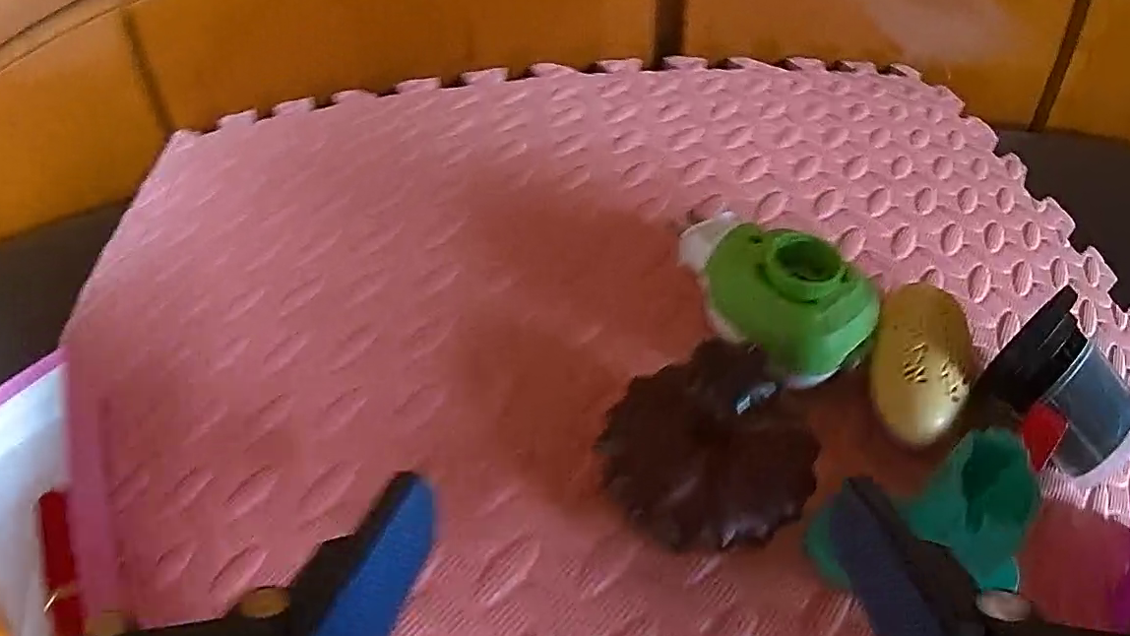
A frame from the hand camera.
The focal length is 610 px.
Operator: If some code reports x(the dark brown ridged toy at pixel [705, 450]) > x(the black lid at pixel [1043, 348]) for this photo, which way across the image, left or right, does its x-axis run?
[A] right
[B] left
Robot: B
Operator: Measuring in pixels up from the bottom edge of the photo, is the green toy at pixel [782, 289] at a greater height than the dark brown ridged toy at pixel [705, 450]?
[A] no
[B] yes
Robot: B
Operator: Say the black lid at pixel [1043, 348] is blown leftward. Does it drift toward the middle or the edge of the image?
[A] the edge
[B] the middle
Robot: B
Operator: Would cropping away the right half of the photo leave the green toy at pixel [782, 289] in it?
[A] no
[B] yes
Robot: A
Operator: To spot the green toy at pixel [782, 289] near the beginning of an edge-to-edge sweep of the photo, should the sweep begin at the left or right edge?
[A] right
[B] left
Robot: A
